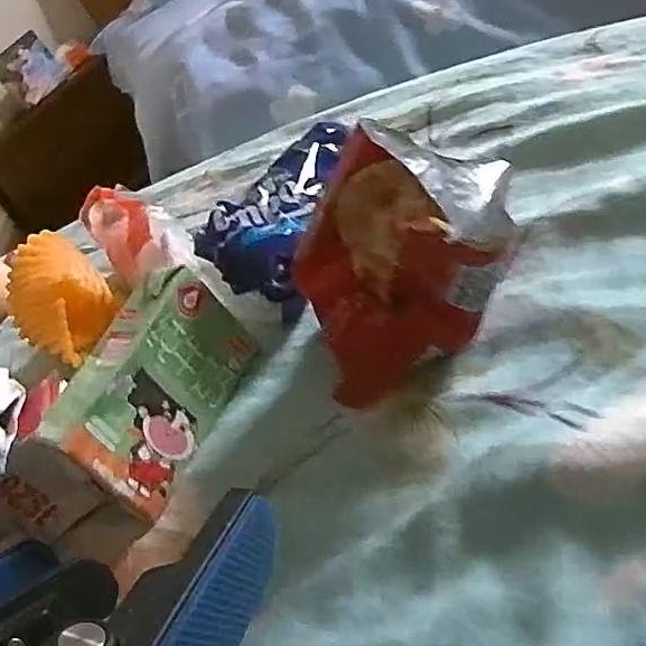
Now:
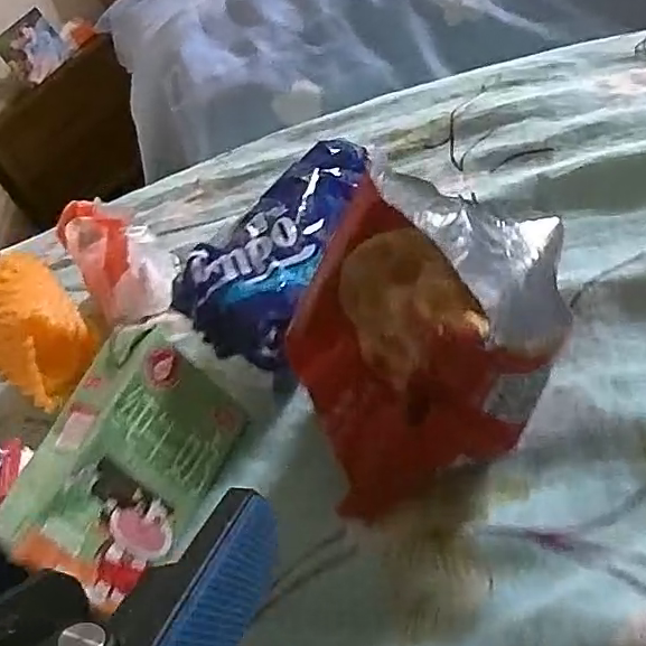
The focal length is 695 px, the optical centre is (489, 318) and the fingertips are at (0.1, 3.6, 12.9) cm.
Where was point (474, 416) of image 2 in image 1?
[441, 309]
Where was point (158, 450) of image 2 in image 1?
[184, 368]
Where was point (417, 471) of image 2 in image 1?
[397, 363]
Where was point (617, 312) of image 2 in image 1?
[557, 238]
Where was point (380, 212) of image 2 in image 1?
[368, 150]
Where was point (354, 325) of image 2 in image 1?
[348, 247]
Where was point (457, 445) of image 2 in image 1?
[429, 337]
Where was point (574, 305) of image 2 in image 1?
[526, 235]
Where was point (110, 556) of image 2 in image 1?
[140, 456]
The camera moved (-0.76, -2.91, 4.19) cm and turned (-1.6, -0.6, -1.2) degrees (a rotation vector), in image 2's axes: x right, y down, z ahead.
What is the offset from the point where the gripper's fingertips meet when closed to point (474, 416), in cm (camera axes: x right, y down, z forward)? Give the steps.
Same point in image 1: (441, 309)
Lens distortion: small
With the camera's turn undone = (441, 309) rotated by (1.6, 0.6, 1.2) degrees = (449, 289)
Shift in y = 289 - 416 = -127 px
Pixels from centre = 289 - 318 = -29 px
Depth = (focal length * move down - pixels from centre * move ahead) / shift = (695 * (-2.91) - (-29) * 4.19) / (-127) = (-2022.45 - (-121.51)) / (-127) = -1900.94 / (-127) = 15.0 cm
Right of the camera = (x - centre x) * depth / focal length = (474 - 489) * 15.0 / 695 = -0.3 cm
Down from the camera = (y - centre y) * depth / focal length = (416 - 318) * 15.0 / 695 = 2.1 cm
Offset = (right, down, depth) - fingertips = (-0.3, 2.1, 15.0) - (0.1, 3.6, 12.9) = (-0.4, -1.5, 2.1) cm
Is that point where the fingertips would close? no
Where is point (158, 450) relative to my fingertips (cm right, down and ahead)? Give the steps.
Same point in image 1: (184, 368)
Lens distortion: too large to triangulate
Depth by eye: about 17.9 cm
Right of the camera: about -9.4 cm
Down from the camera: about 3.8 cm
Offset = (right, down, depth) - fingertips = (-9.4, 3.8, 17.9) - (0.1, 3.6, 12.9) = (-9.5, 0.2, 5.0) cm
Is that point where the fingertips would close? no
